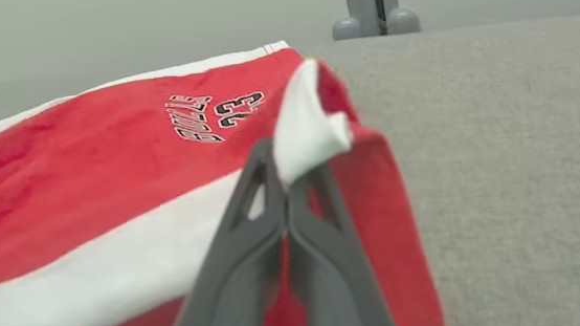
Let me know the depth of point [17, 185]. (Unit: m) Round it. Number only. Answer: 0.26
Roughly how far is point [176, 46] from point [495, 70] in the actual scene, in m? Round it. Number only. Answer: 0.55
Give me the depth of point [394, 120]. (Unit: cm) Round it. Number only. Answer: 27
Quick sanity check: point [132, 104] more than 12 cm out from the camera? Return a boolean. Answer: True
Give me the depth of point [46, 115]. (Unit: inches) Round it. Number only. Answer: 12
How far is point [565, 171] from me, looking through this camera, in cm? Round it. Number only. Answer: 21
